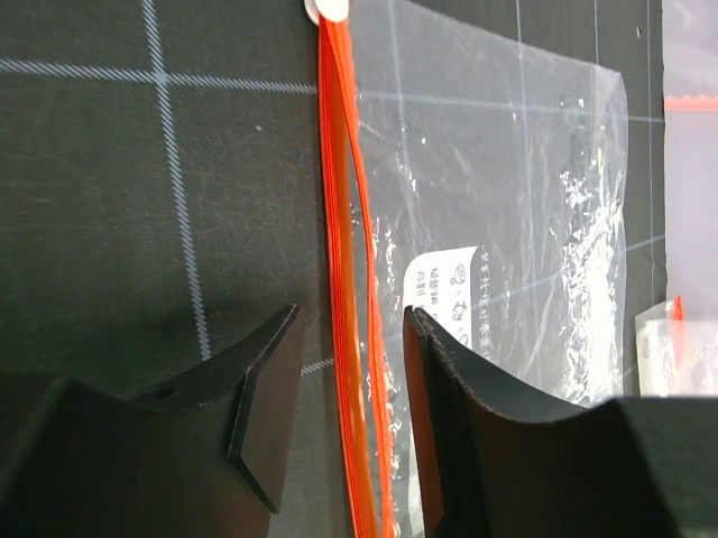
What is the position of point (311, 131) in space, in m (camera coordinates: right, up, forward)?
(-0.019, 0.054, 0.172)

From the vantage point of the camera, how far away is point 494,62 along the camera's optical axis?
9.61 inches

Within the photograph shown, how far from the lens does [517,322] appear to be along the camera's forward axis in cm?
26.8

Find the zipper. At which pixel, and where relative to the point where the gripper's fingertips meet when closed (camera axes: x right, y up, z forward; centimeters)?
(342, 168), offset (-0.5, 5.9, 3.1)

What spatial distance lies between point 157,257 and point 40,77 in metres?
0.057

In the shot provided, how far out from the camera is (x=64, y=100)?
12.2cm

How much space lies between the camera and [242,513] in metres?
0.084

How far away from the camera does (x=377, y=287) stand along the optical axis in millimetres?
197

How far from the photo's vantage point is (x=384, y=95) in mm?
195

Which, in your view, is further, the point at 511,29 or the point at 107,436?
the point at 511,29

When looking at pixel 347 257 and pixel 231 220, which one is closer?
pixel 231 220

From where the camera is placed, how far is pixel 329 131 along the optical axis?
17.5 centimetres

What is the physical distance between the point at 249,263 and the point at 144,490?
113 mm

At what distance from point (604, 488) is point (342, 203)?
15.4cm

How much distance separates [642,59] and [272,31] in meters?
0.362

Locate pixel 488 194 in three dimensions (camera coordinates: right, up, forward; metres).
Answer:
(0.071, 0.041, 0.245)

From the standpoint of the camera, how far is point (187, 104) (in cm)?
14.3

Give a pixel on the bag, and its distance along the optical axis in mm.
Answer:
(505, 224), 257 mm
